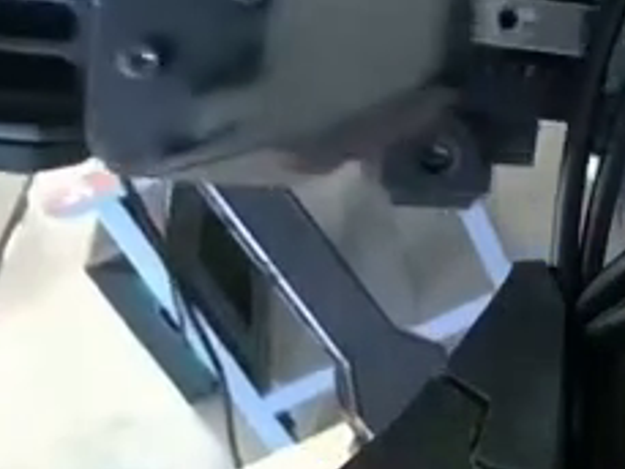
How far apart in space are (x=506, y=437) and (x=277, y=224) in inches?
18.53

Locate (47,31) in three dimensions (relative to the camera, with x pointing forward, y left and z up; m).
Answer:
(0.150, 0.041, 0.033)

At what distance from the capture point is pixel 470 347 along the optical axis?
8.2 centimetres

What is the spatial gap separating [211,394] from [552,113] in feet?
7.64

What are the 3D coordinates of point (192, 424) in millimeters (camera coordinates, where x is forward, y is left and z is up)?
(2470, 298, -493)

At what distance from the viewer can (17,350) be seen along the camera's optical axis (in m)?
3.23

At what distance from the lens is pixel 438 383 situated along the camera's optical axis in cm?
7.5

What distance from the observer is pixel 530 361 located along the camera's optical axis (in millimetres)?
78

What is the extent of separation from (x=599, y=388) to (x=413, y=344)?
0.47m

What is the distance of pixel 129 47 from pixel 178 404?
2.50 m

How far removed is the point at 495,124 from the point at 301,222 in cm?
37.8

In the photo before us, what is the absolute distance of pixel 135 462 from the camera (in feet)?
8.09

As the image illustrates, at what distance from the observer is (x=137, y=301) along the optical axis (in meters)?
2.21

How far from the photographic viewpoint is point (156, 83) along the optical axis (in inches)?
5.34

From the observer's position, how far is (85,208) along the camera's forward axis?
1.69m

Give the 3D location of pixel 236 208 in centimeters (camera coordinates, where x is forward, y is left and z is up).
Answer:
(52.9, 4.1, 1.6)

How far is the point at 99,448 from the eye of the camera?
258.4 cm
